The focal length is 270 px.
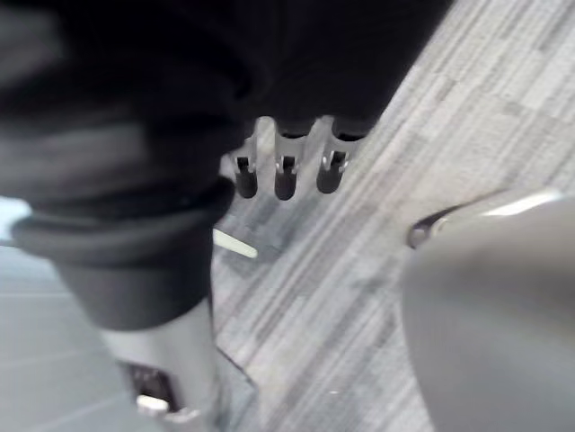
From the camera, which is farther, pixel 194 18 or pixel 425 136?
pixel 425 136

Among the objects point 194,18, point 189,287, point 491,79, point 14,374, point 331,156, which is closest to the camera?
point 194,18

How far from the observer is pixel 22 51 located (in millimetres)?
33

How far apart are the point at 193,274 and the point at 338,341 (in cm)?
52.7

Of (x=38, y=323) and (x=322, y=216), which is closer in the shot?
(x=38, y=323)

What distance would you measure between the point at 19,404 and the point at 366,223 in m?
0.56

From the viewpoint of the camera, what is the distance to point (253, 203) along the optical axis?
0.64 m

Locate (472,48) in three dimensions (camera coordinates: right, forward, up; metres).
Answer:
(0.375, 0.525, 0.350)

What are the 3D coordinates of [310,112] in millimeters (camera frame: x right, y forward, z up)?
(8, 69, 29)

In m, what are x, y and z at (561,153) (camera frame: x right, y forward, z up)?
(0.476, 0.451, 0.125)

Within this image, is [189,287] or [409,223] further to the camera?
[409,223]

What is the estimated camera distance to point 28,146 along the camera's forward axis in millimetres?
41

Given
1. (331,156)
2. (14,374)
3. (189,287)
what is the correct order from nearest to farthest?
(189,287), (331,156), (14,374)

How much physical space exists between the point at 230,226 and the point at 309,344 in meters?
0.32

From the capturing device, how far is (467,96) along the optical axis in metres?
0.52

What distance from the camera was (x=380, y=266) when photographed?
1.714 feet

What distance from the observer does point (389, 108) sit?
22.28 inches

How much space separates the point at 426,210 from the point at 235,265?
16.28 inches

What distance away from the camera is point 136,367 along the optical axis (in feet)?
0.22

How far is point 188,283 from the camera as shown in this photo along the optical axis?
62mm

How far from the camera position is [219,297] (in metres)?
0.63

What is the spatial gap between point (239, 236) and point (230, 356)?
0.27 meters

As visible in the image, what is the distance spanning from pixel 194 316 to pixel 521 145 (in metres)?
0.62
